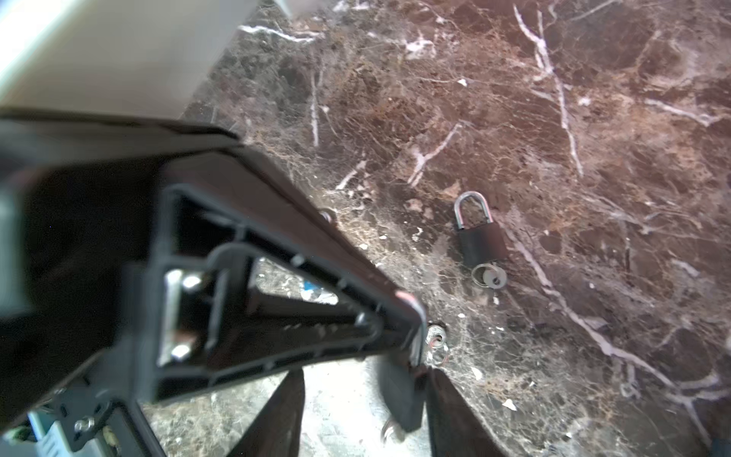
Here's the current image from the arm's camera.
Were the photo reflected across its vertical midline, where would the dark padlock end up, left or right? left
If a hand at the photo's centre reaches for the dark padlock, does it go right or left? right
If I draw an arrow from the gripper to the shackle, does it point right or left? right
